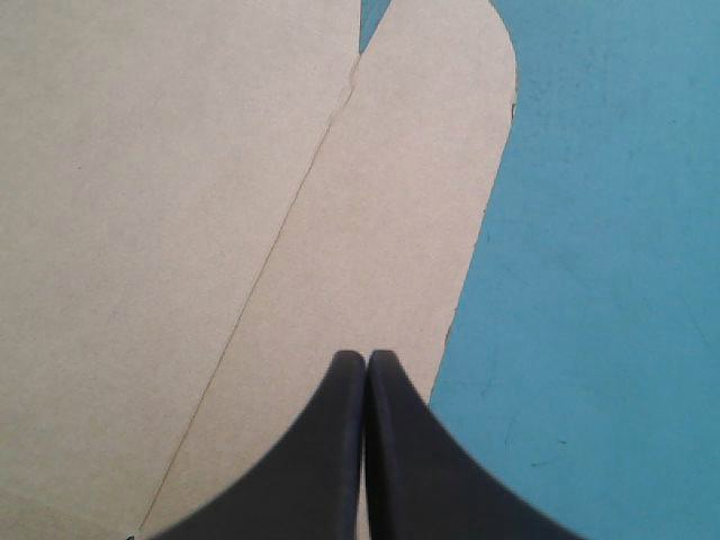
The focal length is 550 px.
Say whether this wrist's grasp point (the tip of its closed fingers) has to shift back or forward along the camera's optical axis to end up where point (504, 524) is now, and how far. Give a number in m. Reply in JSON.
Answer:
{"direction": "back", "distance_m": 0.060}

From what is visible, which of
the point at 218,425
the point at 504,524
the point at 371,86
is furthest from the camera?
the point at 371,86

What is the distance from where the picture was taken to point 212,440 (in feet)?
0.796

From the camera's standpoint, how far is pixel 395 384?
10.2 cm

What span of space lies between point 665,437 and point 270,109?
266mm

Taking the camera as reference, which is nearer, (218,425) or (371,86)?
(218,425)

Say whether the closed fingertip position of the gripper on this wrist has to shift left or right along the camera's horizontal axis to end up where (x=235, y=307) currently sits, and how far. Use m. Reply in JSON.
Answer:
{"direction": "left", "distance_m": 0.060}

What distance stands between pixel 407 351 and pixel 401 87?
159mm

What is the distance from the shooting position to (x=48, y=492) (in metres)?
0.227

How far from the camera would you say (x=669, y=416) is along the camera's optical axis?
283mm

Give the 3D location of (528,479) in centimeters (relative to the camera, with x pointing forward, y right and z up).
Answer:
(26.0, 7.9, -11.0)

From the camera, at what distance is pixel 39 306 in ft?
0.826

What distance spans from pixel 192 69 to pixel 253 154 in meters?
0.062

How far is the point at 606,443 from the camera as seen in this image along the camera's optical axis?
273 millimetres

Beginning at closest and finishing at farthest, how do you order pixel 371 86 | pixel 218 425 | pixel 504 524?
pixel 504 524 → pixel 218 425 → pixel 371 86

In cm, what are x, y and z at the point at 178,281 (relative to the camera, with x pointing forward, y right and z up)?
(26.6, -8.6, -1.8)

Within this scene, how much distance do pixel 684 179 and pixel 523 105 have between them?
107mm

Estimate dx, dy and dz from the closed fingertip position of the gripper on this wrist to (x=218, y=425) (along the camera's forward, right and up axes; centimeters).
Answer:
(12.3, -6.3, -4.8)

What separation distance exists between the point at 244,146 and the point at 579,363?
0.683 ft

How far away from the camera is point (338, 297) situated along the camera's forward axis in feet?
0.907

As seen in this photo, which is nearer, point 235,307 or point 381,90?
point 235,307

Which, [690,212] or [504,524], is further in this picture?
[690,212]

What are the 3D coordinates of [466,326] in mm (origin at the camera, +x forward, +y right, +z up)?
(284, 55, -42)

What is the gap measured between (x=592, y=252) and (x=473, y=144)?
0.297ft

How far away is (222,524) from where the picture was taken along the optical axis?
0.200ft

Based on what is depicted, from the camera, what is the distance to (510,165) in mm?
325

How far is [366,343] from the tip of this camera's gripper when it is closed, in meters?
0.149
